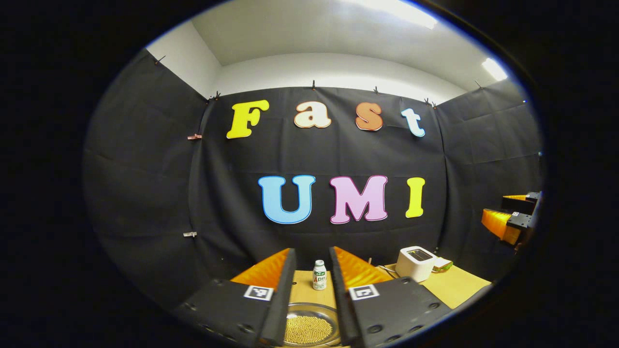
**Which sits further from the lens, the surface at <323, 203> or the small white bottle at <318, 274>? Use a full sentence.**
In this photo, of the small white bottle at <318, 274> and the surface at <323, 203>, the more distant one is the surface at <323, 203>.

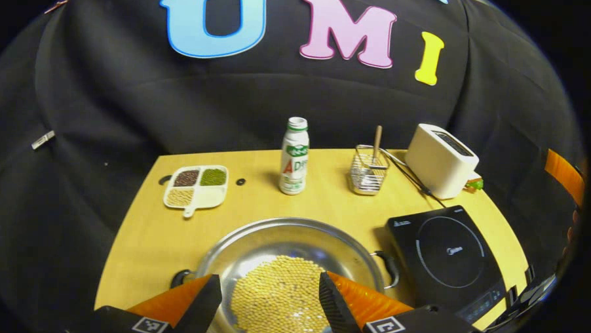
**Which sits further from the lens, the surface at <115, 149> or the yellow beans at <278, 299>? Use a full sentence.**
In this photo, of the yellow beans at <278, 299> and the surface at <115, 149>, the more distant one is the surface at <115, 149>.

